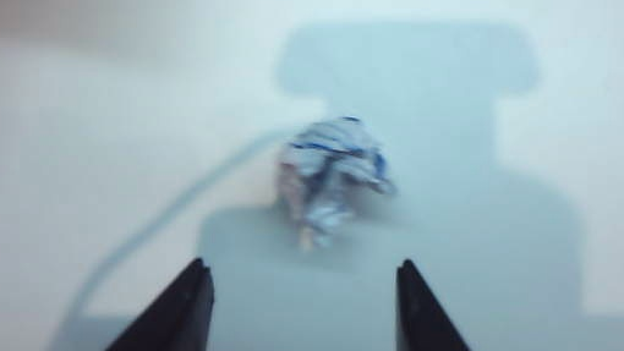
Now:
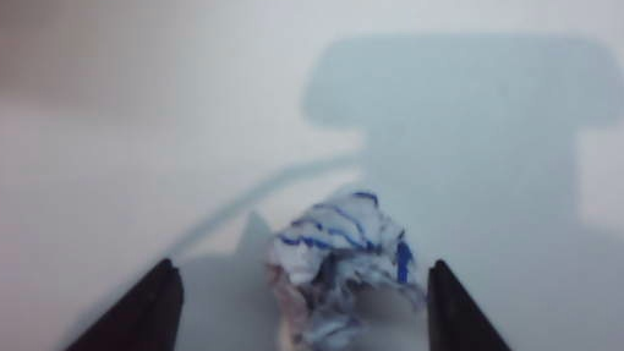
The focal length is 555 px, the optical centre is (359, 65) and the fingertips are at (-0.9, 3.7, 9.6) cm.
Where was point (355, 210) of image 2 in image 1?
[346, 127]
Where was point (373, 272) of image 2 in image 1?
[359, 169]
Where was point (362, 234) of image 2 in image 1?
[353, 141]
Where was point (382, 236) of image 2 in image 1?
[365, 145]
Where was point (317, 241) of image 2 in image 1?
[320, 145]
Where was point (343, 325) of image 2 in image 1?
[336, 210]
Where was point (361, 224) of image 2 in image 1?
[351, 135]
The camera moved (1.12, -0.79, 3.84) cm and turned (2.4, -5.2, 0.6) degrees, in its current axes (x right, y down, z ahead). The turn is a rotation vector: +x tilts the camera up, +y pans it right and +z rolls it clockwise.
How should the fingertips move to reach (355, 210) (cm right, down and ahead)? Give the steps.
In image 1: (346, 127)
Lens distortion: small
Without the rotation = (346, 127) rotated by (-2.4, 5.2, -0.6) degrees = (397, 151)
Parallax in y = 151 - 210 = -59 px
Pixels from centre = 151 - 65 = 86 px
Depth = (focal length * move down - pixels from centre * move ahead) / parallax = (555 * (-0.79) - 86 * 3.84) / (-59) = (-438.45 - 330.24) / (-59) = -768.69 / (-59) = 13.0 cm
Right of the camera = (x - centre x) * depth / focal length = (355 - 359) * 13.0 / 555 = -0.1 cm
Down from the camera = (y - centre y) * depth / focal length = (210 - 65) * 13.0 / 555 = 3.4 cm
From the fingertips = (right, down, depth) - fingertips = (-0.1, 3.4, 13.0) - (-0.9, 3.7, 9.6) = (0.8, -0.3, 3.4) cm
Is that point where the fingertips would close? no
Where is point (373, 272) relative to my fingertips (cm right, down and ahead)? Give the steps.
In image 1: (359, 169)
Lens distortion: small
Without the rotation = (359, 169) rotated by (-2.4, 5.2, -0.6) degrees = (411, 194)
Parallax in y = 194 - 272 = -78 px
Pixels from centre = 194 - 65 = 129 px
Depth = (focal length * move down - pixels from centre * move ahead) / parallax = (555 * (-0.79) - 129 * 3.84) / (-78) = (-438.45 - 495.36) / (-78) = -933.81 / (-78) = 12.0 cm
Right of the camera = (x - centre x) * depth / focal length = (373 - 359) * 12.0 / 555 = 0.3 cm
Down from the camera = (y - centre y) * depth / focal length = (272 - 65) * 12.0 / 555 = 4.5 cm
From the fingertips = (right, down, depth) - fingertips = (0.3, 4.5, 12.0) - (-0.9, 3.7, 9.6) = (1.2, 0.8, 2.4) cm
Is that point where the fingertips would close? no
